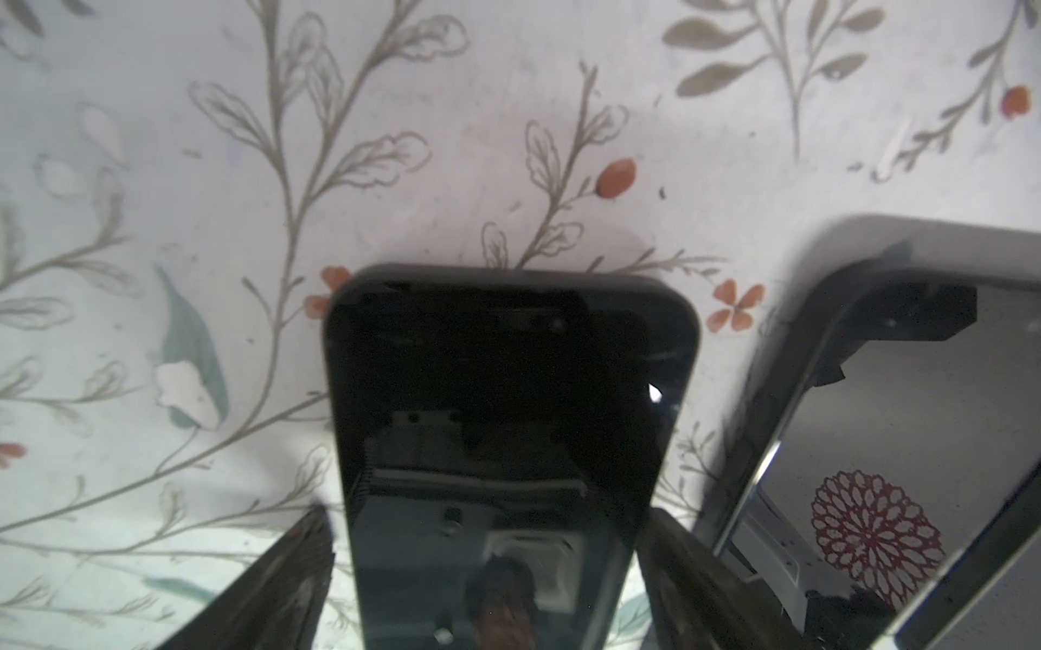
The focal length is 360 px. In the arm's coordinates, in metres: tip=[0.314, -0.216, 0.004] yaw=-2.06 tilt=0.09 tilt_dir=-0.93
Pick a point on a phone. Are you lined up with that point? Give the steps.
Phone: at (507, 382)
Going straight down, the gripper lands at: (486, 531)
Error right in the picture: about 0.004 m
Error up in the picture: about 0.044 m
Picture right, in the arm's axes = (cos(yaw), sin(yaw)) = (cos(-2.06), sin(-2.06)) = (-0.470, -0.883)
Picture up, in the arm's axes = (-sin(yaw), cos(yaw)) = (0.883, -0.470)
Move = error right * picture right + error up * picture up = 0.004 * (-0.470, -0.883) + 0.044 * (0.883, -0.470) = (0.037, -0.024) m
Target = tip + move = (0.314, -0.216) + (0.037, -0.024) = (0.351, -0.240) m
Length of the move = sqrt(0.037^2 + (-0.024)^2) = 0.044 m
Lined up (within 0.02 m)? 0.044 >= 0.02, so no
